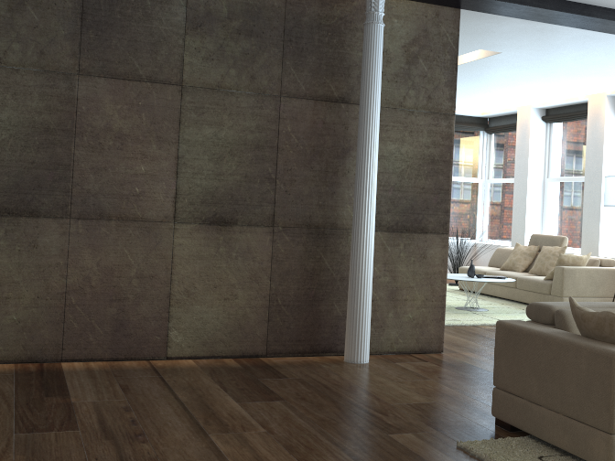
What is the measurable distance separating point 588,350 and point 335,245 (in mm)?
2906

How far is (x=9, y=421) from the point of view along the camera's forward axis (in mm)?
4277

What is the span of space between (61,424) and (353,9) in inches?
151

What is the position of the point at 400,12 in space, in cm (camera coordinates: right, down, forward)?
(76, -178, 652)

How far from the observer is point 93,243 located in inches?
229

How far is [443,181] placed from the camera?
265 inches

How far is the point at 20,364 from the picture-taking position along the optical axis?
224 inches

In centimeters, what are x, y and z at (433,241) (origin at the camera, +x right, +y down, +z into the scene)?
(105, 10, 672)

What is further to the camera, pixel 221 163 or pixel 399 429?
pixel 221 163

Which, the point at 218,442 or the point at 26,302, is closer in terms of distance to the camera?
the point at 218,442

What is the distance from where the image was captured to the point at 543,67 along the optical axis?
9543 millimetres

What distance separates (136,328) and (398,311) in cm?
208

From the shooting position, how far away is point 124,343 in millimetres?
5924

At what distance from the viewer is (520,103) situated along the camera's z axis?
1276cm

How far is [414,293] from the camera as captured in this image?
6677mm

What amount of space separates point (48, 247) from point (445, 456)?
3182 mm

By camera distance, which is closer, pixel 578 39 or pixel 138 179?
pixel 138 179

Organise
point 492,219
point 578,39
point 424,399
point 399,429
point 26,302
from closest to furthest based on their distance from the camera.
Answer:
point 399,429, point 424,399, point 26,302, point 578,39, point 492,219

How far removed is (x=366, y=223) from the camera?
617 cm

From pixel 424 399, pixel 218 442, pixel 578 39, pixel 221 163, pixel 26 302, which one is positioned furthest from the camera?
pixel 578 39

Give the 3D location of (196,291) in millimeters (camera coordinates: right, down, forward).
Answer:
(-816, 446, 6077)

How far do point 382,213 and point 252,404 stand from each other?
2.28 meters

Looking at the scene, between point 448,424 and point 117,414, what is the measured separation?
180 centimetres
